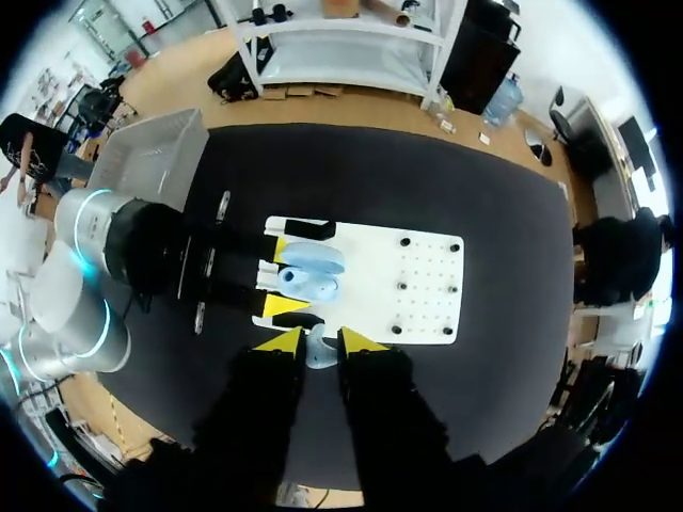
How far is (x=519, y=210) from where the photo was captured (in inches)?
12.23

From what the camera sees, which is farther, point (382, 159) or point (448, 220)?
point (382, 159)

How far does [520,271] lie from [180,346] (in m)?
0.599

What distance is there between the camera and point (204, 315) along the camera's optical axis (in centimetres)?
30.1

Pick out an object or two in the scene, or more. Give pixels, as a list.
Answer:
- small pale earbud (321, 348)

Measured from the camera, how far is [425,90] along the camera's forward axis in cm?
105.0

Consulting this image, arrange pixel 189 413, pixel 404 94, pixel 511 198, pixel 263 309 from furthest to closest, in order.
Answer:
pixel 404 94 > pixel 511 198 > pixel 189 413 > pixel 263 309

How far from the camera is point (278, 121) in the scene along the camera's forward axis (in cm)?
121.7

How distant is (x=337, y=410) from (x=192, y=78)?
2.587 m

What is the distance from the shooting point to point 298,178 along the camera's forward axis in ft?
1.101

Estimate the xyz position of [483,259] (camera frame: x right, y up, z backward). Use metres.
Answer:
(0.249, -0.018, -0.300)

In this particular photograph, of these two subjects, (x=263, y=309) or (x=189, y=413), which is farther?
(x=189, y=413)

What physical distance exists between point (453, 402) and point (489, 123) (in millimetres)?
1770

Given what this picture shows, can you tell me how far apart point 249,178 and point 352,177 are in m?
0.166

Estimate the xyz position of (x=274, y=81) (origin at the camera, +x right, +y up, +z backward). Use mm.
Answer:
(-354, 1106, -1160)

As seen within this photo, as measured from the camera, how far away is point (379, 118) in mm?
1181

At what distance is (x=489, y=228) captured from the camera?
0.308m

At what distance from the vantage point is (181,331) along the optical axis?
0.973 feet
